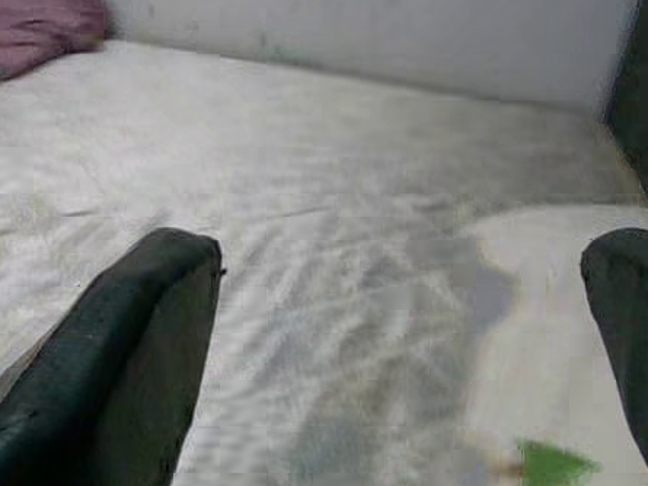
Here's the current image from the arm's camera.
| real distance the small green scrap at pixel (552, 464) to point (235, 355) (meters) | 0.333 |
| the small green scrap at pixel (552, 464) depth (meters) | 0.358 |
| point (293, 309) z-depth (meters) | 0.669 |
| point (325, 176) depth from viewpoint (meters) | 0.953 |
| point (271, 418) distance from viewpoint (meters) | 0.541 |
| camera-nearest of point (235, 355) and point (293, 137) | point (235, 355) |
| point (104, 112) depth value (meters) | 1.118 |
